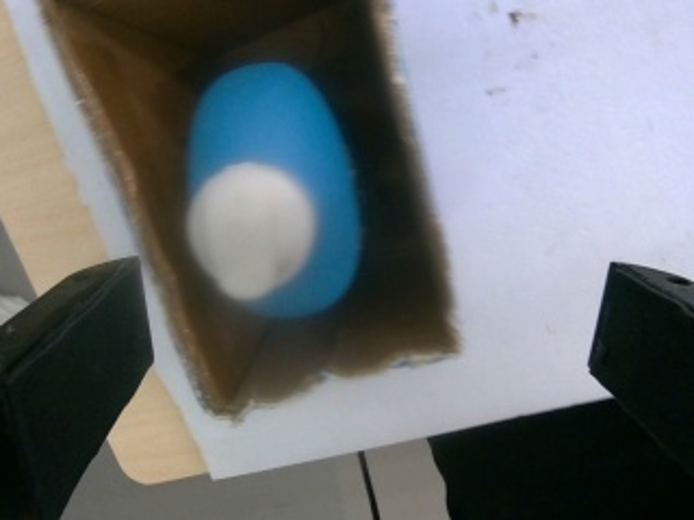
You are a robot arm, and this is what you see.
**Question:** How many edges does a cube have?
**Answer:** A cube has twelve edges.

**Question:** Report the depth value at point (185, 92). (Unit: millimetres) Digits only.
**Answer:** 217

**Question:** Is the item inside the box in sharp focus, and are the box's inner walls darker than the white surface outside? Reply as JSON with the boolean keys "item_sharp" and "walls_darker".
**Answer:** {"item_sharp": false, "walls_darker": true}

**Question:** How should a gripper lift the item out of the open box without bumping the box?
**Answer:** Reach straight in and lift slowly.

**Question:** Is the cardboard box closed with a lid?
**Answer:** No, the box is open at the top.

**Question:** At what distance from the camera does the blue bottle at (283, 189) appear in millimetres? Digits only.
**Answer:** 117

